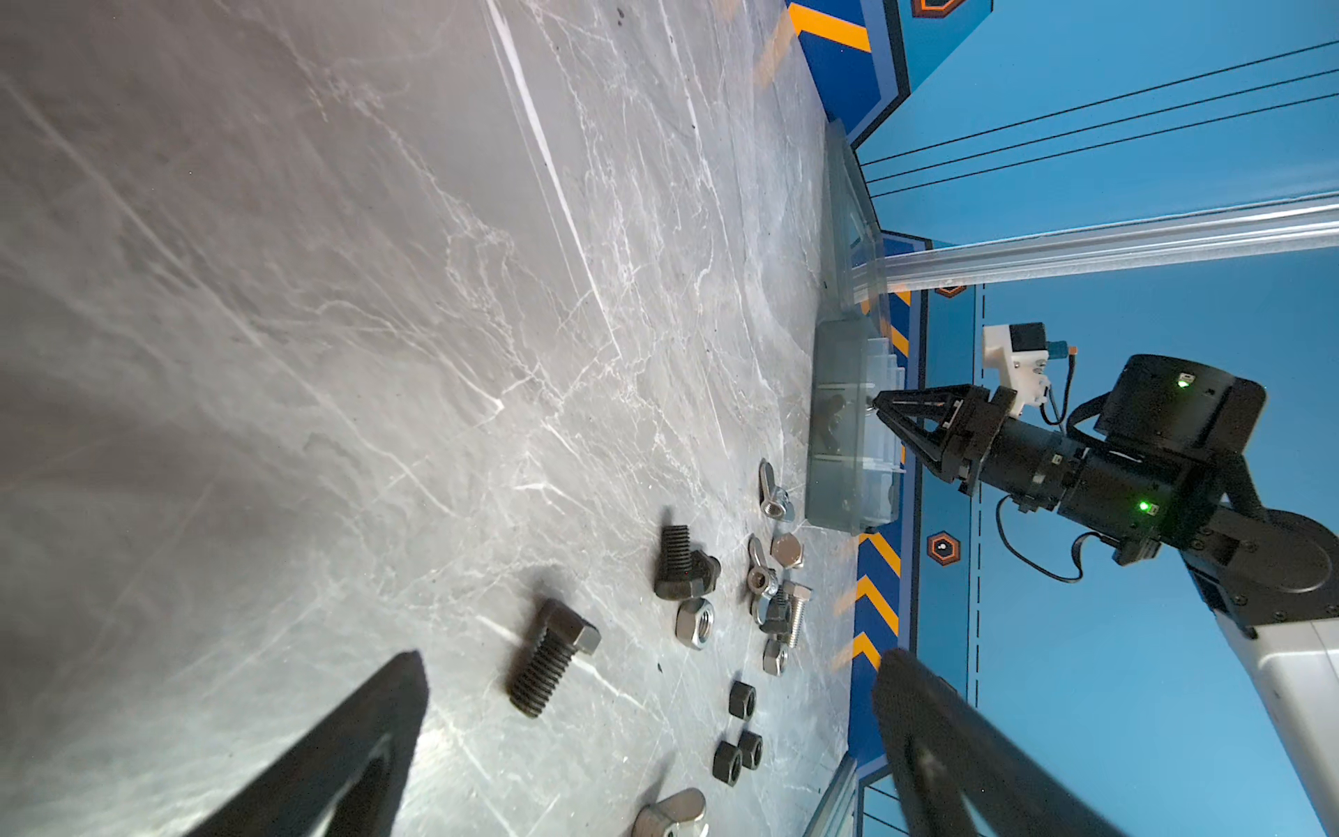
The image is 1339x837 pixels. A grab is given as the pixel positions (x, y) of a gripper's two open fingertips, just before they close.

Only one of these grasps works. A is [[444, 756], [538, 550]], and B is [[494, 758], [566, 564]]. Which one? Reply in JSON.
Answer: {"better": "B", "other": "misses"}

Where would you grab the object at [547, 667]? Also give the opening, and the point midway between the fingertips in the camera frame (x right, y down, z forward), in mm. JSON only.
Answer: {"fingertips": [[503, 650], [575, 660]], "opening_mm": 39, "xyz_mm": [-41, 85, 173]}

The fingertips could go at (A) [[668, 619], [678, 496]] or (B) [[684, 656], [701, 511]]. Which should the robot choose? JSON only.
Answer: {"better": "A", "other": "slips"}

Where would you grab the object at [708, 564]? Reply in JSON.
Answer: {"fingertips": [[665, 619], [685, 506]]}

